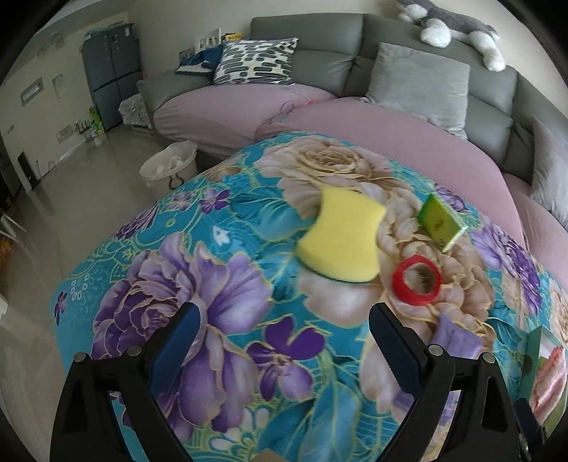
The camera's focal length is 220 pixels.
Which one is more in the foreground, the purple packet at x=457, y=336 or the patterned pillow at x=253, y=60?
The purple packet.
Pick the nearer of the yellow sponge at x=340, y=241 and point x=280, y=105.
The yellow sponge at x=340, y=241.
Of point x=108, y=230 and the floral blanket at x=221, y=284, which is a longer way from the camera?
Point x=108, y=230.
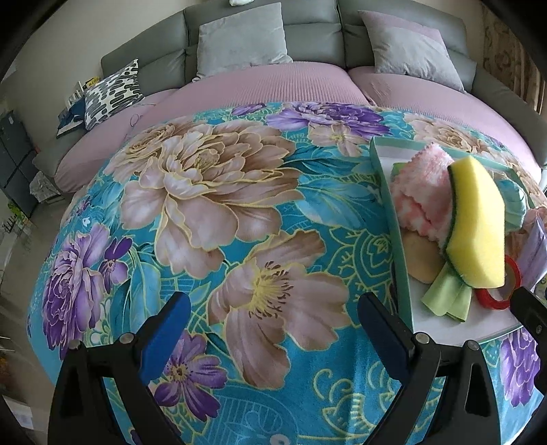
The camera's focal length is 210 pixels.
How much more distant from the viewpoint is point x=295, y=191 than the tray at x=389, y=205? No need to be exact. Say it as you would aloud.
Forty-nine millimetres.
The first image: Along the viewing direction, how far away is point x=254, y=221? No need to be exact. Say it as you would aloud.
Two hundred forty-five millimetres.
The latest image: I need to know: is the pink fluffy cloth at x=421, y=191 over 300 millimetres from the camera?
No.
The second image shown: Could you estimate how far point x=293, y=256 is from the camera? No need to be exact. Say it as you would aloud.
One hundred seventy-eight millimetres.
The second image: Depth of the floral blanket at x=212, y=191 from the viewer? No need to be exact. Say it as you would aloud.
Two hundred thirty-five millimetres.
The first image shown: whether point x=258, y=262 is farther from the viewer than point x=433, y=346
Yes.
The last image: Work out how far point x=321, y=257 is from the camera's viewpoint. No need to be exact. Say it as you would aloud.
One hundred seventy-three millimetres.
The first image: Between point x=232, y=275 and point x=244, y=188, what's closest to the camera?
Point x=232, y=275.
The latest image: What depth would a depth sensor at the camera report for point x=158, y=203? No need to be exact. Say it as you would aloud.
Two hundred forty-one millimetres.
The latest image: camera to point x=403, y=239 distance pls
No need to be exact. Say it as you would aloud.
One hundred fifty-three millimetres.
